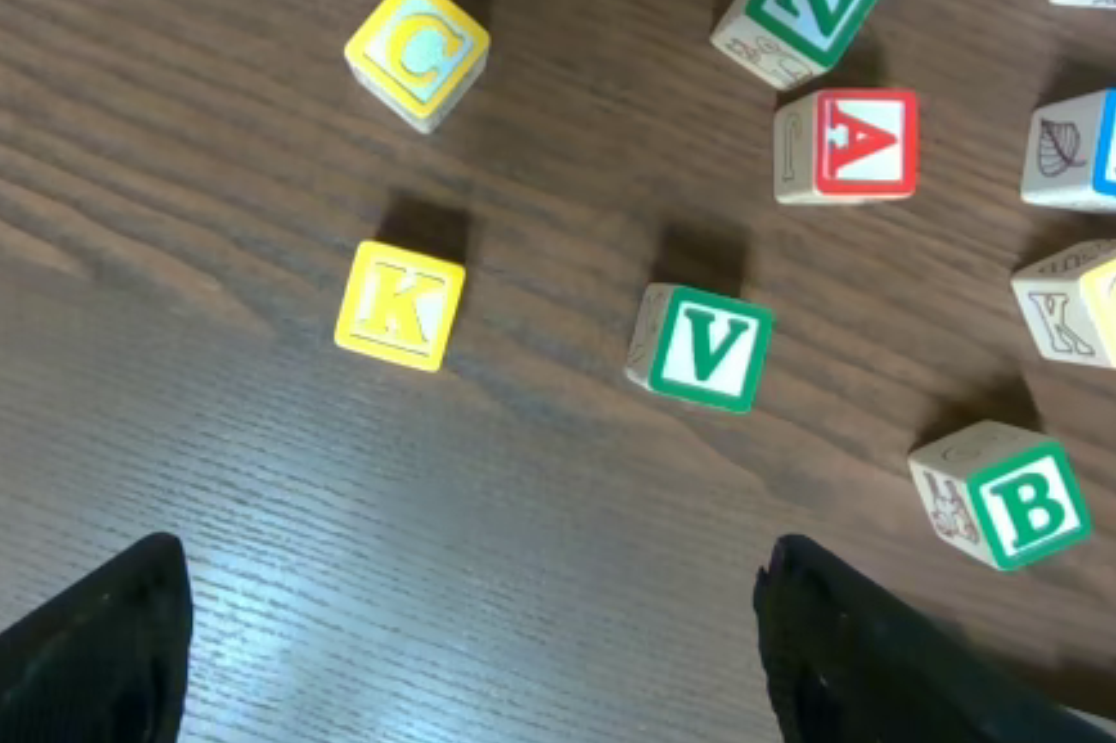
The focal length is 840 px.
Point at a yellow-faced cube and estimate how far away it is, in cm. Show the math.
Location: (402, 291)
Edge pixels: (345, 291), (452, 321)
Apparent span = √((452 − 345)² + (321 − 291)²) = 111 px
Real span ≈ 3.0 cm
Depth = focal length × real span ÷ apparent span = 840 × 3.0 ÷ 111 = 22.7 cm
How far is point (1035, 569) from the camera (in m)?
0.266
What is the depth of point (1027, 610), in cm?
26.6
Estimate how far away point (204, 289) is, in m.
0.257
